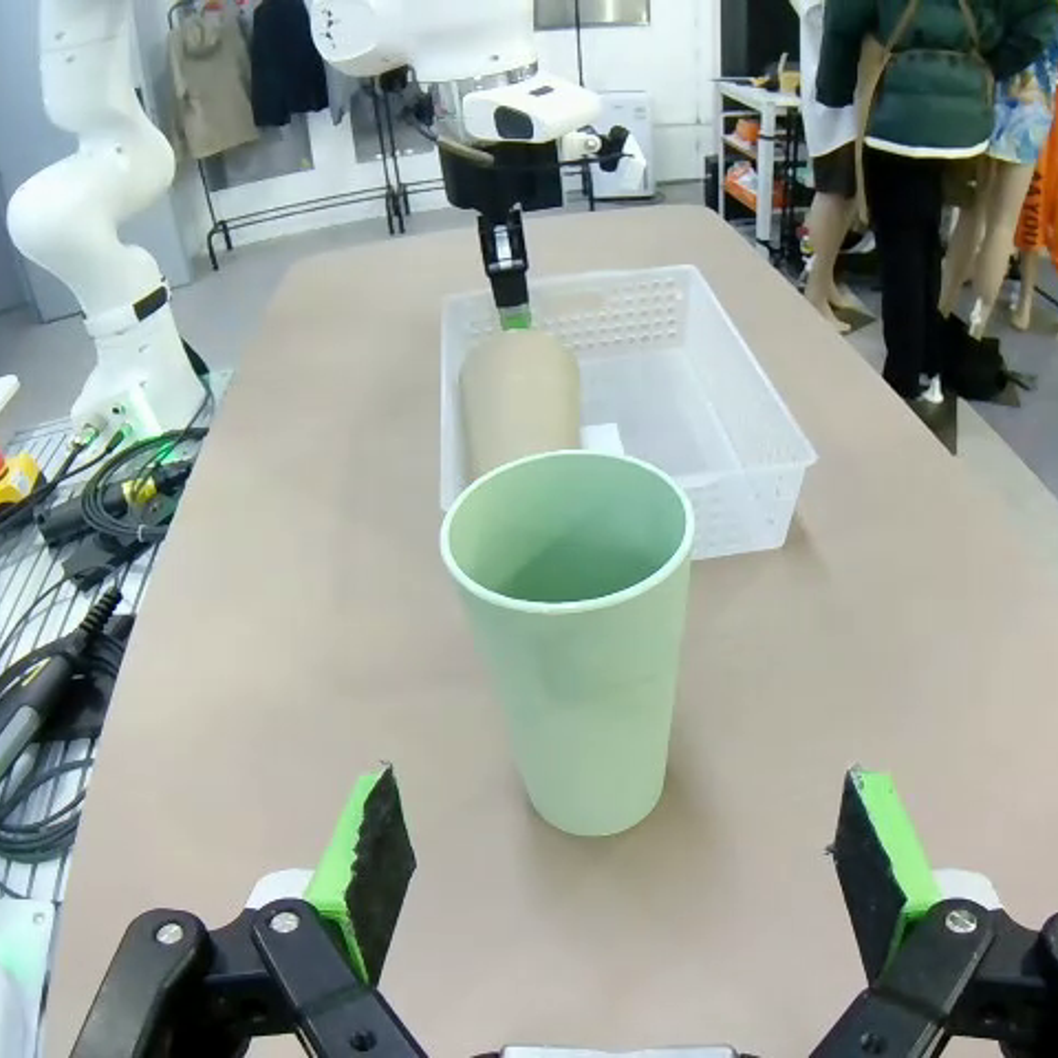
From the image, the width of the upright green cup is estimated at 7 cm.
